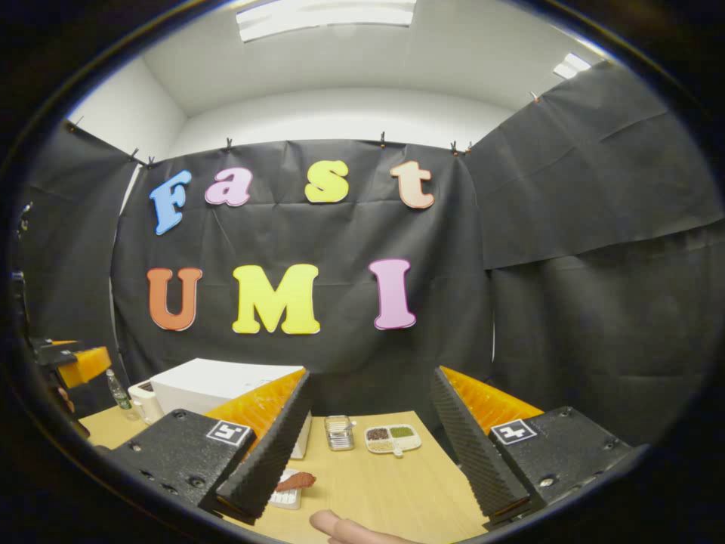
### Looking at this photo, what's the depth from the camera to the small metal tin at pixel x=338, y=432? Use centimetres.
56.0cm

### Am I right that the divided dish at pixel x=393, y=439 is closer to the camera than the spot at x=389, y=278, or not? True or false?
true

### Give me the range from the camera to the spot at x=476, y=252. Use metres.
1.058m

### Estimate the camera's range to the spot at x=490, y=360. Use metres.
0.965m

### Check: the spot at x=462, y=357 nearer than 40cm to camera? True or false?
false

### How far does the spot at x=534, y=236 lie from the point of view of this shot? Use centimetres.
74.7cm

